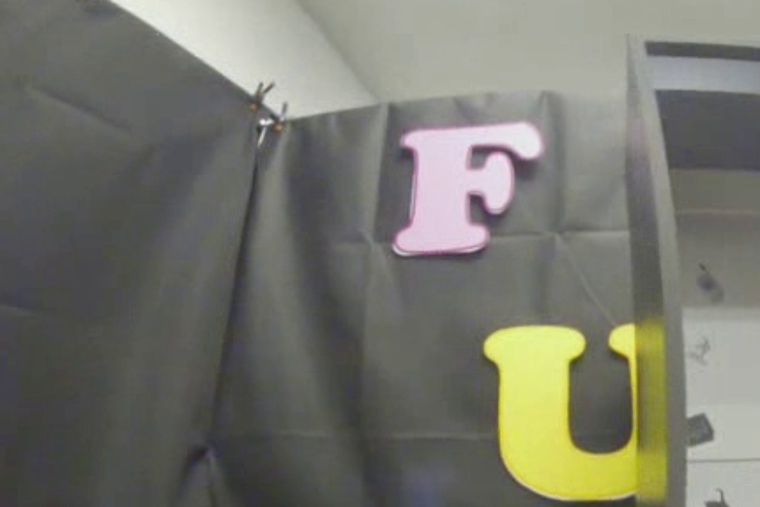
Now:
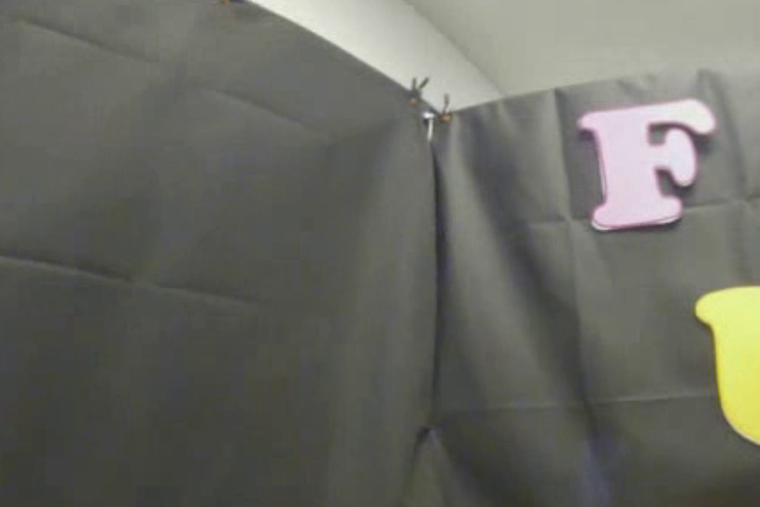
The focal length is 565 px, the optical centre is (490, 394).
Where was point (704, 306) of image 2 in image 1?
[493, 343]
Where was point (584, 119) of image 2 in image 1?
[408, 137]
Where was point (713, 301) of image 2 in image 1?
[503, 338]
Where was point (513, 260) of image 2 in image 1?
[307, 280]
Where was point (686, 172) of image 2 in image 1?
[500, 199]
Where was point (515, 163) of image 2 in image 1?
[331, 179]
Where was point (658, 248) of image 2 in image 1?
[456, 278]
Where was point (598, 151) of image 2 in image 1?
[414, 171]
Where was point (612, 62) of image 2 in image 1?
[498, 82]
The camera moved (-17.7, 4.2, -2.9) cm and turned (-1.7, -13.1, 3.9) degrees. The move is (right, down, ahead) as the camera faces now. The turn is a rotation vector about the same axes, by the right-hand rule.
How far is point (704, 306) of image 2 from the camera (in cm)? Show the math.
Same point in image 1: (493, 343)
Lens distortion: too large to triangulate
Depth ≈ 96.3 cm
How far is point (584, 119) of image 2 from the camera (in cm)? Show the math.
Same point in image 1: (408, 137)
Lens distortion: too large to triangulate
Depth ≈ 112.8 cm
